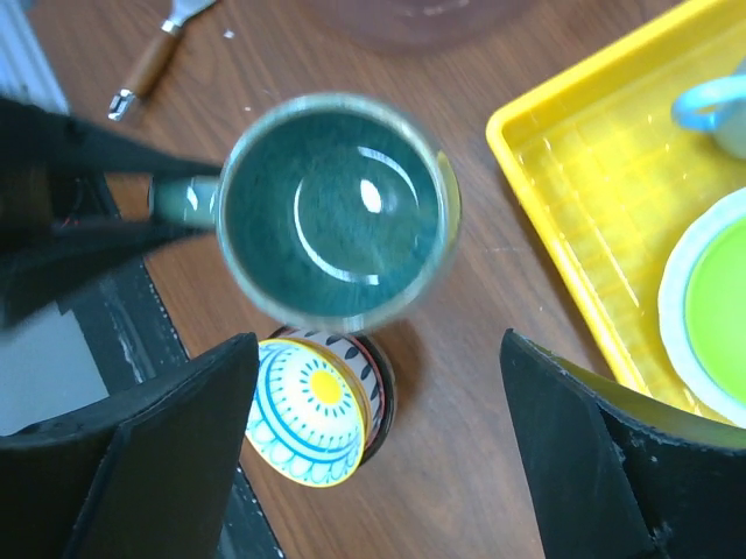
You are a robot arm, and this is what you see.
How far should I advance the hand so its fingertips are level with the bowl at pixel (307, 424), in inches? Spell it out. -> three inches
Looking at the image, is the glazed teal ceramic mug at pixel (332, 204) situated on the gripper's left or right? -> left
Say whether the arm needs to shift left or right to align with the bowl at pixel (307, 424). -> left
How much more forward travel do the fingers need to be level with the glazed teal ceramic mug at pixel (332, 204), in inches? Spell it out. -> four inches
